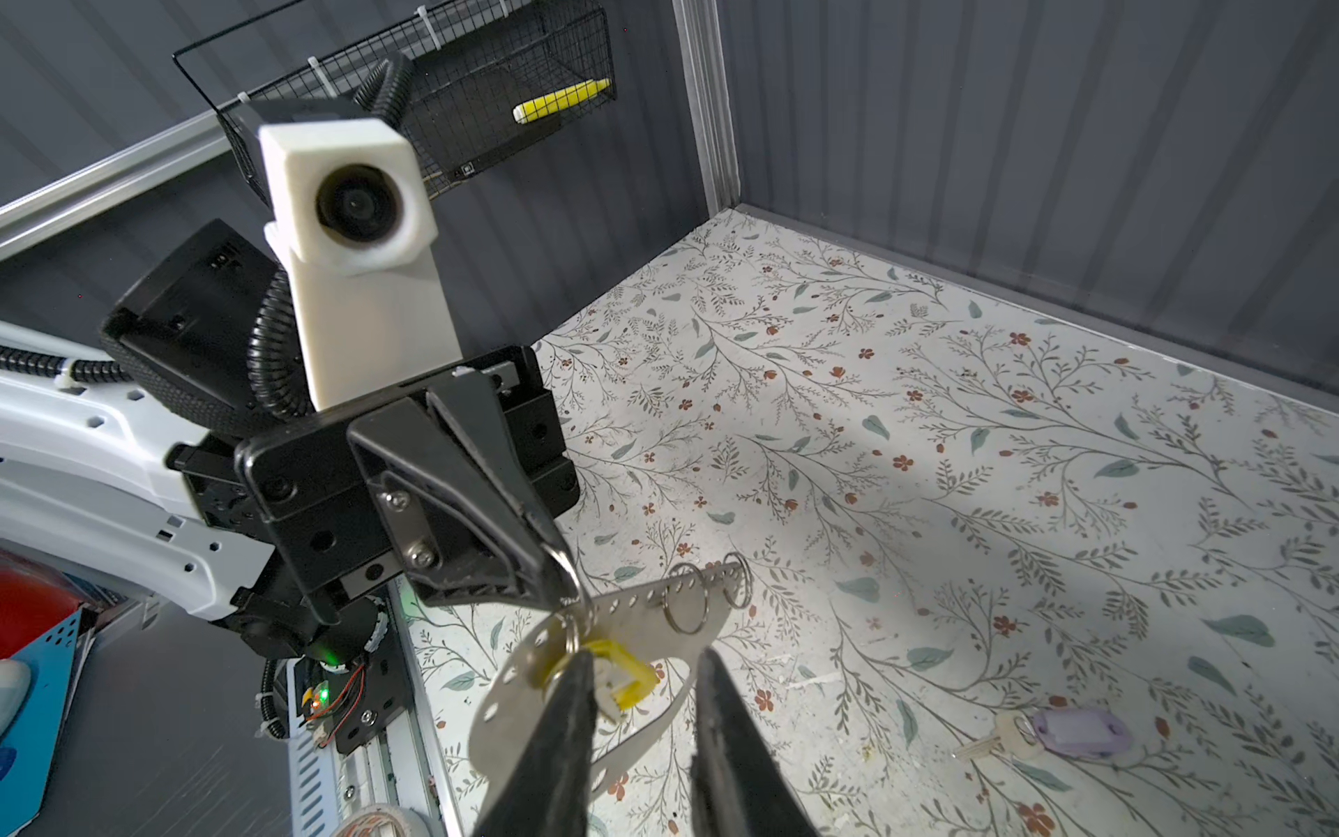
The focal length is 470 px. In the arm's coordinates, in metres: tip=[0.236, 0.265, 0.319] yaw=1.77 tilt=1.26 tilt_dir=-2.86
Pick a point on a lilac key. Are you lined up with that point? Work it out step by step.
Lilac key: at (1076, 732)
Going straight down, the gripper lands: below the image
Offset right in the image ≈ 0.196 m
Offset up in the image ≈ 0.047 m
Image right, in the arm's axes = (cos(yaw), sin(yaw)) = (cos(1.77), sin(1.77)) = (-0.198, 0.980)
Image up, in the arm's axes = (-sin(yaw), cos(yaw)) = (-0.980, -0.198)
Move = offset right · image right + offset up · image up = 0.196 · (-0.198, 0.980) + 0.047 · (-0.980, -0.198) = (-0.085, 0.183) m
Target = tip + move = (0.236, 0.265) + (-0.085, 0.183) = (0.151, 0.448) m
Length of the move = √((-0.085)² + 0.183²) = 0.202 m
Lined up (within 0.02 m)? 0.202 ≥ 0.02, so no
